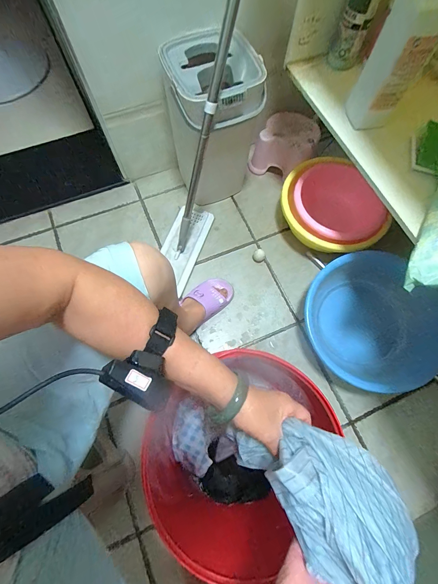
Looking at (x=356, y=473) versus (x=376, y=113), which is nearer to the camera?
(x=356, y=473)

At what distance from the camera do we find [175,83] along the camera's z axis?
568 millimetres

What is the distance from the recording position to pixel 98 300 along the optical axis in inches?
10.75

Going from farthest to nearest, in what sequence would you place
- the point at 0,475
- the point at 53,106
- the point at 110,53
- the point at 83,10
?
the point at 53,106, the point at 110,53, the point at 83,10, the point at 0,475

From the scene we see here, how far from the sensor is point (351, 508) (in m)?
0.25

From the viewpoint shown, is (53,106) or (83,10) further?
(53,106)

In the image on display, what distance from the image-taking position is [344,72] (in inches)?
25.55

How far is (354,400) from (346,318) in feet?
0.75

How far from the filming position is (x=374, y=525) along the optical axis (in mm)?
245

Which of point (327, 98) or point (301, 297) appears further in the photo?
point (301, 297)

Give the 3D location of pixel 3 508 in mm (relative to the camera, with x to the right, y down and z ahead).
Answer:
(-241, 241, 300)

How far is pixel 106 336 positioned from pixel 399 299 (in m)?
0.78

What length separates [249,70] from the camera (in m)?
0.63

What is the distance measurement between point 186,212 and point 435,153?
0.57 m

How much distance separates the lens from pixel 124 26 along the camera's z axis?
716mm

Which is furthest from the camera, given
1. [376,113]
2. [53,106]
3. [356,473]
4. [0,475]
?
[53,106]

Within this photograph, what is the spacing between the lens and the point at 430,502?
0.67 m

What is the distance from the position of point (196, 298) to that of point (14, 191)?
97.1 centimetres

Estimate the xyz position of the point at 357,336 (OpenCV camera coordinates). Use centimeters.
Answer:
(40.3, 13.0, 78.3)

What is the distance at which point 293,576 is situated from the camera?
261 mm

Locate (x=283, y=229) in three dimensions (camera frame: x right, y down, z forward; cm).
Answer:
(21.7, -21.1, 91.2)

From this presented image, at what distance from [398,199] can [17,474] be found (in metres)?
0.98

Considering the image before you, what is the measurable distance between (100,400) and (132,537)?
17.45 inches
